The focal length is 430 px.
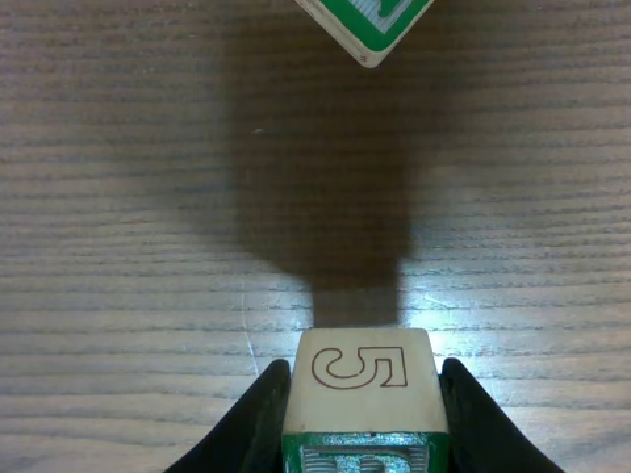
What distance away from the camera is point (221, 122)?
0.112 m

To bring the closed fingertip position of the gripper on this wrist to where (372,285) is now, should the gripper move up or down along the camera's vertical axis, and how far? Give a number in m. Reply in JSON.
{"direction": "up", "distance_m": 0.020}

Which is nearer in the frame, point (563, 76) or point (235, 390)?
point (563, 76)

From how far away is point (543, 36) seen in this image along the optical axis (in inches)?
3.93

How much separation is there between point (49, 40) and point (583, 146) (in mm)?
137

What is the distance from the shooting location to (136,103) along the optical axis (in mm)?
113

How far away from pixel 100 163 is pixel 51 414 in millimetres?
84

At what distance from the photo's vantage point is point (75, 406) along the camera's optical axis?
14.1 centimetres

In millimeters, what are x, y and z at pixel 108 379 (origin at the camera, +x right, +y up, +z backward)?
(-63, -44, -137)

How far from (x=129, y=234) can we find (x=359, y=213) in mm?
64

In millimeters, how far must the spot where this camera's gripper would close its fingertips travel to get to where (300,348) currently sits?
15

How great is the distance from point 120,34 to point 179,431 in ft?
0.382

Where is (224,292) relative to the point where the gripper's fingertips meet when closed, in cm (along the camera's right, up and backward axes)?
(-3.4, 1.8, -3.1)

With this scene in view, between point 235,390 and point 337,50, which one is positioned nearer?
point 337,50

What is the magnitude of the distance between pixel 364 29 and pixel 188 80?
52 millimetres

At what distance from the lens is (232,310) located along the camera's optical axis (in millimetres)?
127

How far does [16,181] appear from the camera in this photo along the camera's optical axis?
0.121m

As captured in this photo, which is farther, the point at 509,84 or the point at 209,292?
the point at 209,292

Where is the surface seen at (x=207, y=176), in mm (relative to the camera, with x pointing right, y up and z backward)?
(-28, 16, -117)

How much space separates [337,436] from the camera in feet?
0.235

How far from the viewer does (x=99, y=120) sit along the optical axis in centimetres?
11.4

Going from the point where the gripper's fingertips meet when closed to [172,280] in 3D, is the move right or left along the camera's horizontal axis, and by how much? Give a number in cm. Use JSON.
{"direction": "left", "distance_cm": 4.9}

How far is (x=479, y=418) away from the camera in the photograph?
6.5cm

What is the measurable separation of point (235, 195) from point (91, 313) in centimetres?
5.7

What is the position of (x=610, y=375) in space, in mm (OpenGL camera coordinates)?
(93, -44, -125)
